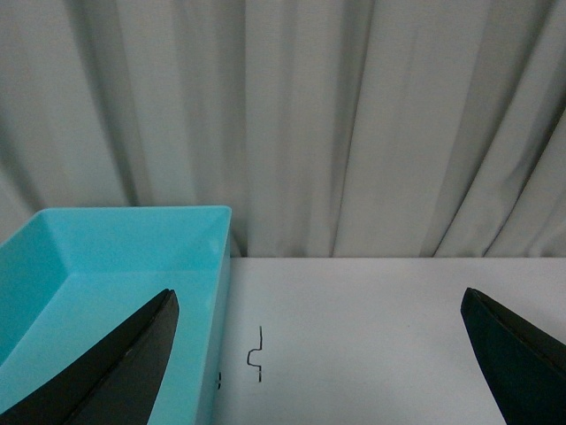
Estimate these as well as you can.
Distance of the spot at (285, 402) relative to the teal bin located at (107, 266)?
approximately 303 millimetres
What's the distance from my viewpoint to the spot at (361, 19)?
approximately 362 millimetres
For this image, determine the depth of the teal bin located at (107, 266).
approximately 483 millimetres
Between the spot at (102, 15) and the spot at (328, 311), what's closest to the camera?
the spot at (102, 15)
